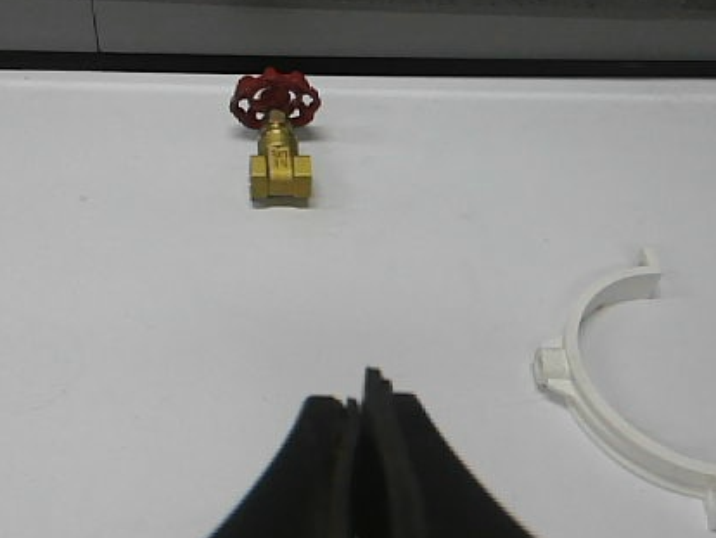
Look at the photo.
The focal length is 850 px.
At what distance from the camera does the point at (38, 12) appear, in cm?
~50.6 centimeters

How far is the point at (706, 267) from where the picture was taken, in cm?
~47.1 centimeters

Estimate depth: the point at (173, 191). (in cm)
~47.1 centimeters

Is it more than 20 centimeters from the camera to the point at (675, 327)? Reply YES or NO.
YES

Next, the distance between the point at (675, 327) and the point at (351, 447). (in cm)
~37.1 centimeters

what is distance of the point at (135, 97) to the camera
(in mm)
~522 millimeters

